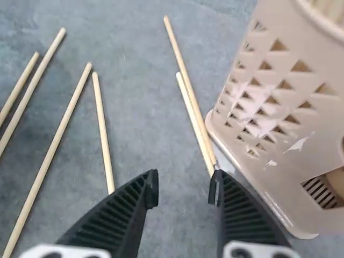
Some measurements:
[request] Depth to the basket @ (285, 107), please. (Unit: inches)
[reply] around 5.6 inches
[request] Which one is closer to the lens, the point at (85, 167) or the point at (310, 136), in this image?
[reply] the point at (310, 136)
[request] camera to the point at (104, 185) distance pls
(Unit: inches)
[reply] around 8.3 inches
